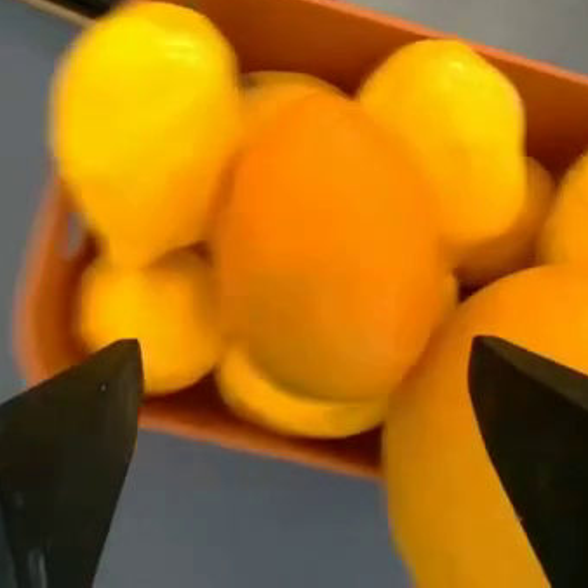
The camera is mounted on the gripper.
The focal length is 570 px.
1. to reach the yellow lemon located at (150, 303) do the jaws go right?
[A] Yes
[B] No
B
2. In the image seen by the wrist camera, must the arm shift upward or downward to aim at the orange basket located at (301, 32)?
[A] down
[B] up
B
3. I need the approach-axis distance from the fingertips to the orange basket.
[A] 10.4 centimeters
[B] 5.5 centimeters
A
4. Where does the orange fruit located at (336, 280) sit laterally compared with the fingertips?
right by 1.0 centimeters
